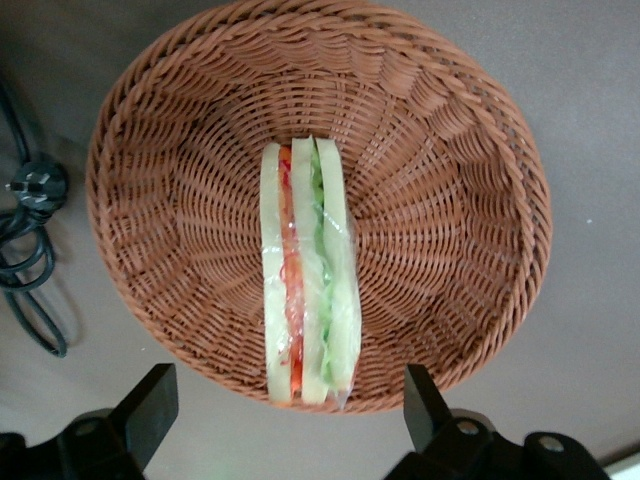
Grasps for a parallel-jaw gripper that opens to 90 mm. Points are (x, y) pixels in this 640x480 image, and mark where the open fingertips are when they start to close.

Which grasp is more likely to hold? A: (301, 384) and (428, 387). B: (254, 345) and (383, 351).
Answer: B

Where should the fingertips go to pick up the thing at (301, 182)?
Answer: [[249, 319], [367, 371]]

